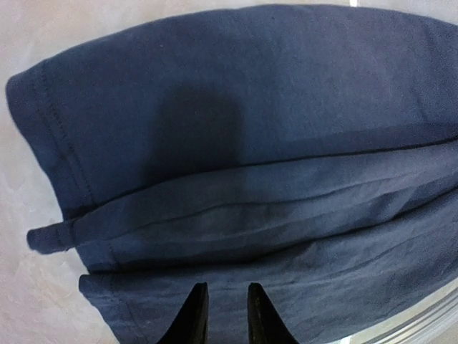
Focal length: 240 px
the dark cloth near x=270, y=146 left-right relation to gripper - Right.
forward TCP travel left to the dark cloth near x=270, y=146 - 5.0 centimetres.
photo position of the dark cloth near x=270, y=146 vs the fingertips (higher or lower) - Higher.
